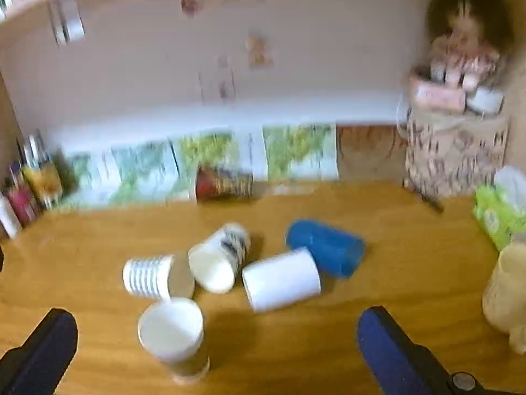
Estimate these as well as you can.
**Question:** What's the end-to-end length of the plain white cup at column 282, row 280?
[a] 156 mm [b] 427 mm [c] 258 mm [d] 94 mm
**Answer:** d

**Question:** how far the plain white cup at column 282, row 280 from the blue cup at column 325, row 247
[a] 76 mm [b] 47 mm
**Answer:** a

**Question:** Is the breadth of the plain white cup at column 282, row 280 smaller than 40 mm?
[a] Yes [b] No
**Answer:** b

